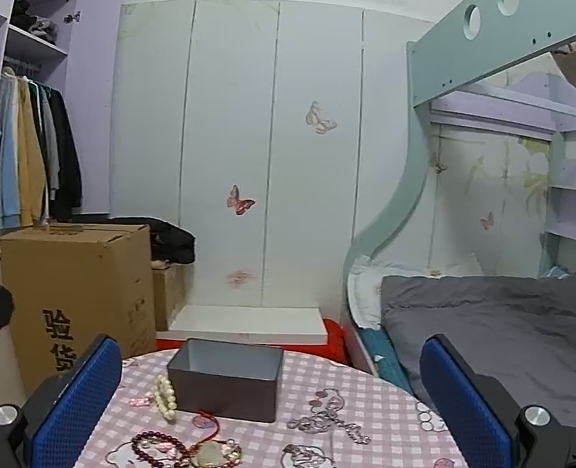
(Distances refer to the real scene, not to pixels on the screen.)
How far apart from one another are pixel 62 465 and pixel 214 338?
143.0 centimetres

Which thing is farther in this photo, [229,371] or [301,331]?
[301,331]

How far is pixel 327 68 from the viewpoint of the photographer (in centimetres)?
157.9

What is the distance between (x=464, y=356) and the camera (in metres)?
1.001

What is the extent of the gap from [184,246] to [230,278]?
30.8cm

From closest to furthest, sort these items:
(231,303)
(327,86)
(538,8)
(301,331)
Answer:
(538,8) → (301,331) → (327,86) → (231,303)

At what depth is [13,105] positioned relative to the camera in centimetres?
103.1

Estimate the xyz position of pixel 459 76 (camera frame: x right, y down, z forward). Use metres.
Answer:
(0.589, -0.531, 1.099)

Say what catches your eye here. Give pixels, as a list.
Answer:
- dark red bead bracelet [156, 448]
- open grey box [228, 377]
- red-cord stone pendant [212, 453]
- cream bead bracelet [166, 398]
- silver chain [328, 422]

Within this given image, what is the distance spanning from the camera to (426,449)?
0.378m

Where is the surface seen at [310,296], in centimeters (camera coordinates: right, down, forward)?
(10.5, 29.3, 174.3)

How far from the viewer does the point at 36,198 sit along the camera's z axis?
1167 millimetres

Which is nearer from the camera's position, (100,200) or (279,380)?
(279,380)

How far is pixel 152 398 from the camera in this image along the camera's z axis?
1.519 ft

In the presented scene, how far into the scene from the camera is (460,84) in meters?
1.099

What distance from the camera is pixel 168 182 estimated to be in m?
1.633

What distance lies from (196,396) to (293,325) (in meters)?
1.115

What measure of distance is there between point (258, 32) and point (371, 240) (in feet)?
3.586
